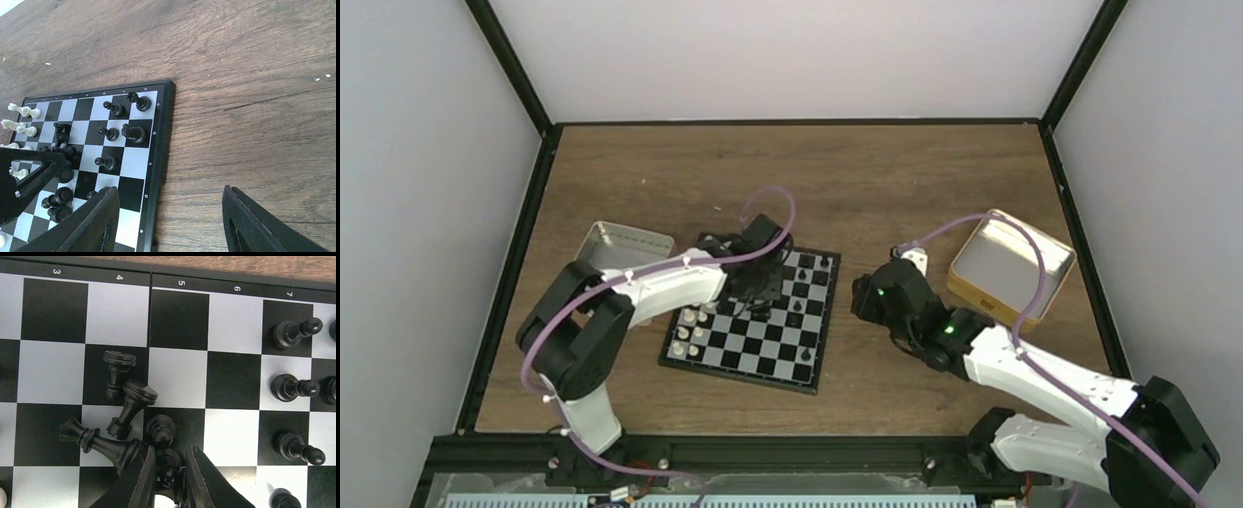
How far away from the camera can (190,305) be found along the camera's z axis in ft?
0.369

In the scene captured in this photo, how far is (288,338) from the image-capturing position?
11.0 cm

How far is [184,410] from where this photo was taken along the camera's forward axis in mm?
111

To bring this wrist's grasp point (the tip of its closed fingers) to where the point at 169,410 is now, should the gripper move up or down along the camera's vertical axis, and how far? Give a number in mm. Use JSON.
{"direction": "up", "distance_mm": 20}

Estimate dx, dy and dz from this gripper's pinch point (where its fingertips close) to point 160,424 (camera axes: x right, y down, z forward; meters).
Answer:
(-0.005, -0.015, 0.006)

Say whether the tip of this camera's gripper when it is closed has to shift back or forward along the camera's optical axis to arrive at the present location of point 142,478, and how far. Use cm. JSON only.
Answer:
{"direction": "back", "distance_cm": 3.4}

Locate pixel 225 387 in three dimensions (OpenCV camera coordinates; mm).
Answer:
(31, 2, 114)

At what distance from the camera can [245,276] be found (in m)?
0.117

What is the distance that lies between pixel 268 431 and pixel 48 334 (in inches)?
5.11

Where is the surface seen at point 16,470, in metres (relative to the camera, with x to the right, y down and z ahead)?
(-0.077, 0.043, 0.102)

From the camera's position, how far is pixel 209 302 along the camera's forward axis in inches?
4.47

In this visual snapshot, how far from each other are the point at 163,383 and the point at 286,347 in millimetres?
72

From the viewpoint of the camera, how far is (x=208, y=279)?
0.373 feet

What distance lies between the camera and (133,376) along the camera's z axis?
0.108 metres

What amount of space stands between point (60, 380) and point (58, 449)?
35mm

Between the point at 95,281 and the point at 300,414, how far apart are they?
0.447 feet

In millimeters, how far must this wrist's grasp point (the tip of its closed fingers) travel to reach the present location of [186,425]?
22

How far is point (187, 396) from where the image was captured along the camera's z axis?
11.2 cm

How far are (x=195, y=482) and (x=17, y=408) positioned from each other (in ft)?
0.312

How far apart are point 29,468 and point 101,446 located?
0.136 feet

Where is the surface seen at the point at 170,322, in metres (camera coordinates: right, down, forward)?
(0.000, -0.033, 0.111)

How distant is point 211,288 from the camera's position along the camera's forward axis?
114 millimetres
